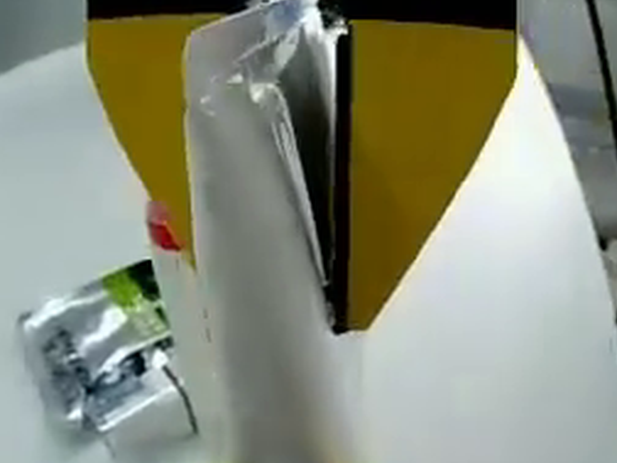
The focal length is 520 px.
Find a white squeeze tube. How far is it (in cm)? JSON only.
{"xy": [250, 118], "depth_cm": 5.9}
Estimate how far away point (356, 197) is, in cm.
6.5
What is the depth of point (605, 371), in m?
0.237
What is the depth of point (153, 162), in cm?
6.9
